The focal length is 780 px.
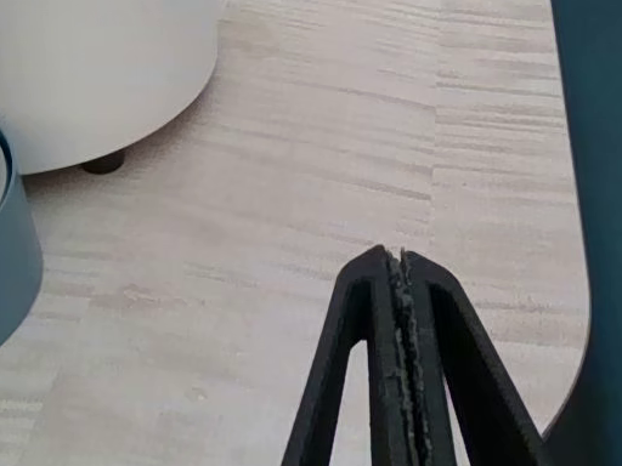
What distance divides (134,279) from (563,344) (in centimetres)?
17.7

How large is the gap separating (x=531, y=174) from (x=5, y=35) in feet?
0.796

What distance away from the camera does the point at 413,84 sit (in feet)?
1.439

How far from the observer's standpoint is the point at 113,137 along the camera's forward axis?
1.141 ft

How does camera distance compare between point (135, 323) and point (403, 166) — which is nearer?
point (135, 323)

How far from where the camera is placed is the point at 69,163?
1.129 ft

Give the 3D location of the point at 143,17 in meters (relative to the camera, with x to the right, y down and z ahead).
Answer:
(-0.068, -0.086, 0.327)

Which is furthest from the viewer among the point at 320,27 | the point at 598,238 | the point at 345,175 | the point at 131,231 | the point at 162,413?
the point at 598,238

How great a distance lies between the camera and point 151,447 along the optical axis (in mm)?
259

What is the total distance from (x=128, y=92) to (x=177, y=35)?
0.112ft

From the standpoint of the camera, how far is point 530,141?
1.339ft

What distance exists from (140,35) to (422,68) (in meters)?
0.179

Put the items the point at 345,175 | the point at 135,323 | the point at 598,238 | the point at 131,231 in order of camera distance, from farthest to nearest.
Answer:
1. the point at 598,238
2. the point at 345,175
3. the point at 131,231
4. the point at 135,323

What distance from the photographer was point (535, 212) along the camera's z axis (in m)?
0.369

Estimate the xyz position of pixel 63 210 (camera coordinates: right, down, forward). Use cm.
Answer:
(-10.8, -0.9, 34.7)

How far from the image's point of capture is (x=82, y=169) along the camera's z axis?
0.368 meters

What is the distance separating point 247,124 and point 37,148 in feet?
0.357

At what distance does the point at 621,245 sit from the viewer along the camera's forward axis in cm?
76.7

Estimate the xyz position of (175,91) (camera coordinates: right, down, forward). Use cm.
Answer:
(-6.1, -6.3, 36.3)

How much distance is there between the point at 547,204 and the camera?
1.227 feet

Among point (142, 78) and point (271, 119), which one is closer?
point (142, 78)

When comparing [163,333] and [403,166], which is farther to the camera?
[403,166]

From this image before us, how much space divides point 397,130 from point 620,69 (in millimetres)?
703
